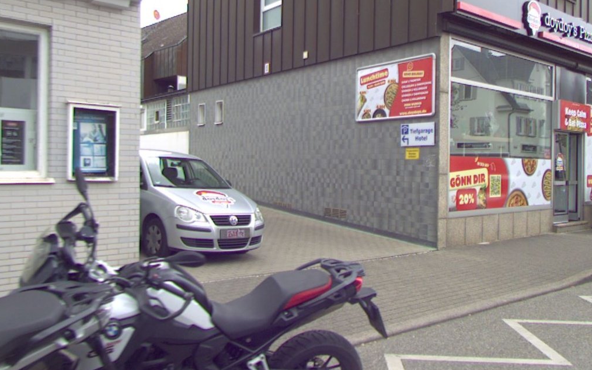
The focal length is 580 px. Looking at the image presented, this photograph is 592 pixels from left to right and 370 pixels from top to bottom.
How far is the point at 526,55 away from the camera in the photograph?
12447 millimetres

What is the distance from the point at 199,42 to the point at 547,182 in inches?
416

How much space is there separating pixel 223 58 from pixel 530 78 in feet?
26.7

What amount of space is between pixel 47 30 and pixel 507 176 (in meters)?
9.27

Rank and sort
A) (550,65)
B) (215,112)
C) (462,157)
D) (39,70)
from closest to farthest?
(39,70)
(462,157)
(550,65)
(215,112)

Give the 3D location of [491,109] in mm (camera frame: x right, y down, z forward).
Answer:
(4792, -1795, 14362)

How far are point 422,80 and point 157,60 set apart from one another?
2947cm

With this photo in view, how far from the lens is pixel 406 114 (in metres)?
10.8

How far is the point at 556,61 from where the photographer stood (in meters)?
13.3

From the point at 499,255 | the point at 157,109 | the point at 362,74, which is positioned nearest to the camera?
the point at 499,255

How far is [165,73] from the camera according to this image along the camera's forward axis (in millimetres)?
36360

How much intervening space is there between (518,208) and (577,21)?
4.30m

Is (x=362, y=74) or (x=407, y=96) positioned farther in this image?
(x=362, y=74)

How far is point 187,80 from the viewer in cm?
1836

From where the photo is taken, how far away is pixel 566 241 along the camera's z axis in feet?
38.3

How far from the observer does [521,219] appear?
12380 mm

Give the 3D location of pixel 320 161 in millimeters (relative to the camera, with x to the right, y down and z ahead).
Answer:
(540, -505, 13046)

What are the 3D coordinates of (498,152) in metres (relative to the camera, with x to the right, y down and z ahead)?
(4.86, -0.76, 14.06)

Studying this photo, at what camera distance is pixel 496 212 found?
11.6 m

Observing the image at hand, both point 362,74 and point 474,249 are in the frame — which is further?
point 362,74

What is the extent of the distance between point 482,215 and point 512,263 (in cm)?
228

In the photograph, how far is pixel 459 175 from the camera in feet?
35.2

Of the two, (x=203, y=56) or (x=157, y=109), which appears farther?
(x=157, y=109)
